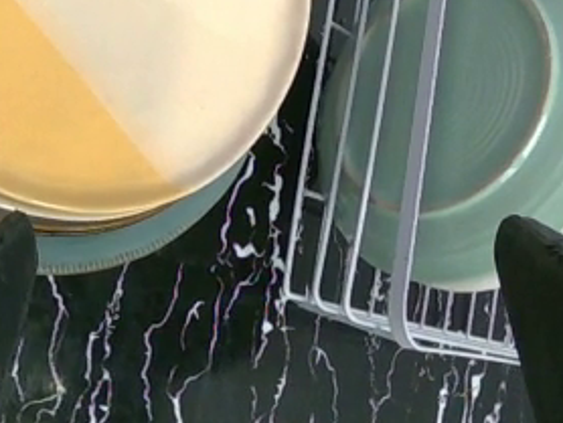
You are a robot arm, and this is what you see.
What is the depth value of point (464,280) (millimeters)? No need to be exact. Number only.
406
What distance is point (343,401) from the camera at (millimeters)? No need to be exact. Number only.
535
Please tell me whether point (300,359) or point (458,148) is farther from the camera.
point (300,359)
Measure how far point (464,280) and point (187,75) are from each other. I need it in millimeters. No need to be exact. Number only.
180
